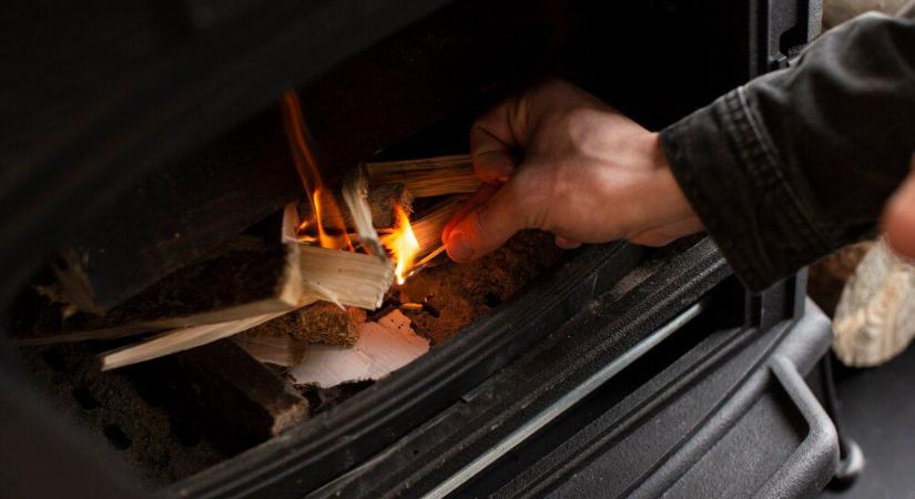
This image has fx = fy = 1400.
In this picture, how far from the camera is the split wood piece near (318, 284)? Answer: 91.9 cm
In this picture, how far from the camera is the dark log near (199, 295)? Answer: 87.9 cm
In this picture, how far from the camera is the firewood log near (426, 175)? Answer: 101.0 cm
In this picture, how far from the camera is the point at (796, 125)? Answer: 85.1 cm
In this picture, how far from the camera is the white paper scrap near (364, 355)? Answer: 97.4 cm
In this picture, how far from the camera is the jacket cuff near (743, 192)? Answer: 86.6 cm
